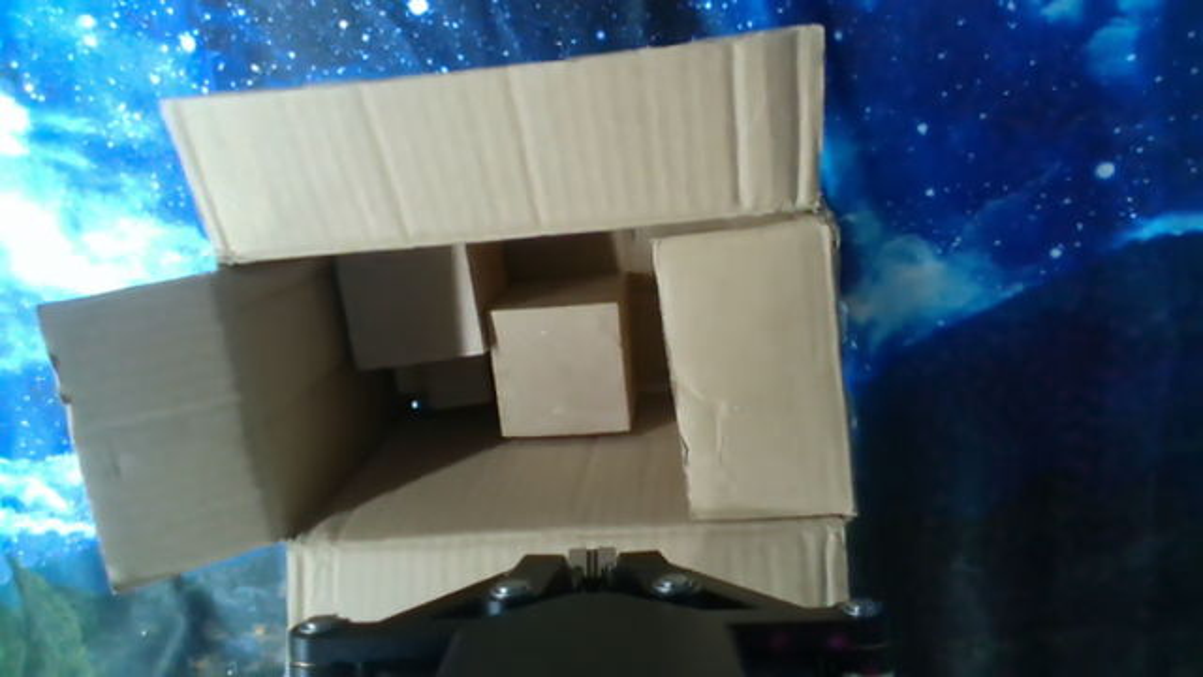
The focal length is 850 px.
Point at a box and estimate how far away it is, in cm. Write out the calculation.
Position in the image: (561, 326)
Edges: (492, 362), (629, 352)
Size in pixels = √((629 − 492)² + (362 − 352)²) = 137 px
True size ≈ 6.0 cm
Depth = focal length × true size / size in pixels = 850 × 6.0 / 137 = 37.2 cm
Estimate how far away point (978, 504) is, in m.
0.428
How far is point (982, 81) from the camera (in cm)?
37.6
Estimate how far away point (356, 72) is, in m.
0.405
